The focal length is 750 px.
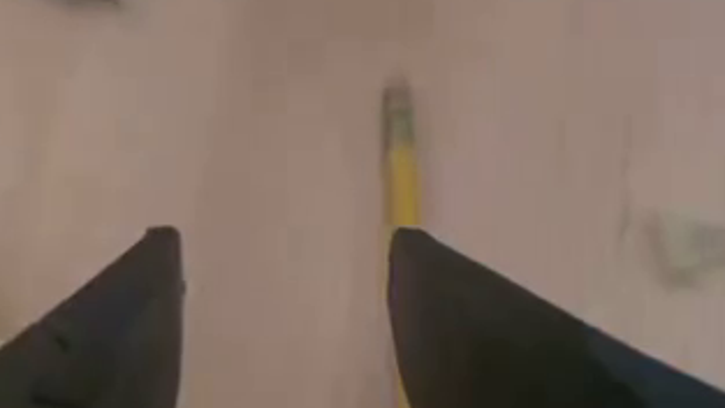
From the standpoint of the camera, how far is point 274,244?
21.1cm

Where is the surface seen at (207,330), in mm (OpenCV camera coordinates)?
(-42, 34, 203)

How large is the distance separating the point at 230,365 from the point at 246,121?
0.227 ft

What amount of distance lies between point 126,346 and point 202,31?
0.171 metres

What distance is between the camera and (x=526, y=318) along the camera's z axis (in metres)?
0.085

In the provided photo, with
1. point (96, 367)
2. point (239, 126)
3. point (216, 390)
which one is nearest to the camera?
point (96, 367)

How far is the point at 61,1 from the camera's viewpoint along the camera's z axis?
224mm

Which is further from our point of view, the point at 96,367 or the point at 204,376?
the point at 204,376

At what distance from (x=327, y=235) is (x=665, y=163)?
9.5 centimetres

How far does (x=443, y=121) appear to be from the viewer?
22.6 centimetres

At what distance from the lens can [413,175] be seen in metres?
0.217

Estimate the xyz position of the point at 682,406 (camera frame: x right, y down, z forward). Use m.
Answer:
(0.025, 0.016, 0.069)

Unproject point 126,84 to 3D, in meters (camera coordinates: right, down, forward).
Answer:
(-0.071, -0.036, 0.219)

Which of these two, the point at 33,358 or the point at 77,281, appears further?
the point at 77,281

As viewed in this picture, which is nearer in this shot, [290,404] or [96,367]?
[96,367]

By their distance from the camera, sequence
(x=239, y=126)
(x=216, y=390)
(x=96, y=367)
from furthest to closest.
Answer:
1. (x=239, y=126)
2. (x=216, y=390)
3. (x=96, y=367)

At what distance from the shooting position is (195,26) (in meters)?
0.226

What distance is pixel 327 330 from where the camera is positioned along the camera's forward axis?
0.677 ft

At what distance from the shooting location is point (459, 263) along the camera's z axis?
9.9 centimetres

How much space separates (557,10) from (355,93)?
66 millimetres

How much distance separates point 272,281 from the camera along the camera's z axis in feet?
0.683

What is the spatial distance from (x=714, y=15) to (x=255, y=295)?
157 millimetres

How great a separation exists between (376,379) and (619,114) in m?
0.102
